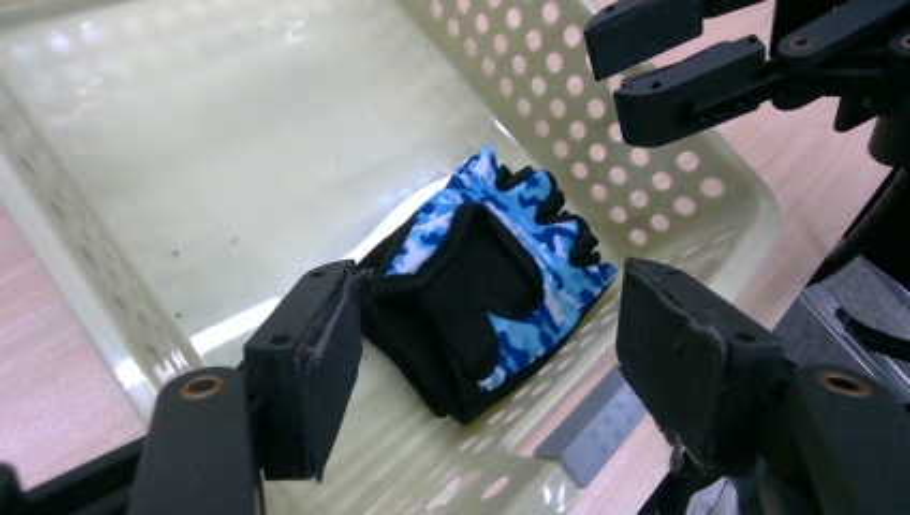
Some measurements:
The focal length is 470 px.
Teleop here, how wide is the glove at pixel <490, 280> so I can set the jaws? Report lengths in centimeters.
I'd estimate 8.0 cm.
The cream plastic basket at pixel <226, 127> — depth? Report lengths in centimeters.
21.2 cm, roughly.
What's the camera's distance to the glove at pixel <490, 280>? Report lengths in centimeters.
Roughly 18.8 cm from the viewpoint.
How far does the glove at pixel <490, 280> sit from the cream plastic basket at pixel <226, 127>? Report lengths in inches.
I get 5.5 in.
